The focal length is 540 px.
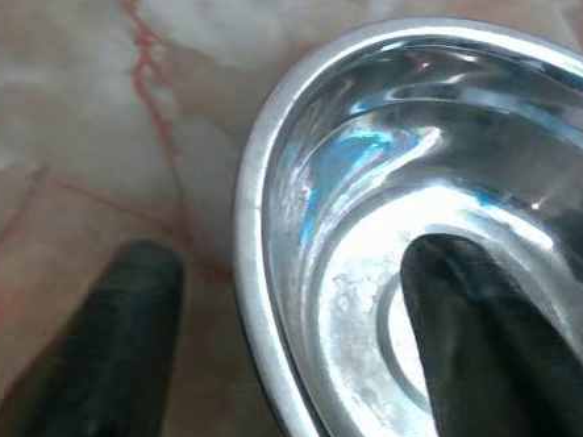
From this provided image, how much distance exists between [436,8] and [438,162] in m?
0.109

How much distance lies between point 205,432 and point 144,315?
57 millimetres

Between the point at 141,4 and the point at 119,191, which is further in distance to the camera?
the point at 141,4

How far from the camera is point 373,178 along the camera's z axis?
16.3 cm

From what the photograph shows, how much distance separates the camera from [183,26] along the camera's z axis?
18.7 centimetres

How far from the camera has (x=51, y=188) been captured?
0.139m

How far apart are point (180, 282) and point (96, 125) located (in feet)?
0.266

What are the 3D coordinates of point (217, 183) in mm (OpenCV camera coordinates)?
(-22, -10, 157)

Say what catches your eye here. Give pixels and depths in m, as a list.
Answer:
- steel bowl (520, 184): 0.173 m

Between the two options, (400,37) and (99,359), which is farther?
(400,37)

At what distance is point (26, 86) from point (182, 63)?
5.0 cm

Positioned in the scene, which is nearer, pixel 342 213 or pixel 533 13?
pixel 342 213

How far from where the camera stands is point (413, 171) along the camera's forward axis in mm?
169

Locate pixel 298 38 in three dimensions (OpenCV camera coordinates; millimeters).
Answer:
(2, -69, 203)

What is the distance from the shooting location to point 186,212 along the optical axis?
14.8 cm

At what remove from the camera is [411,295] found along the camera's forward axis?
102 millimetres

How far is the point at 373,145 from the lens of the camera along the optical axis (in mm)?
157

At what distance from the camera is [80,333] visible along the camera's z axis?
0.067 m
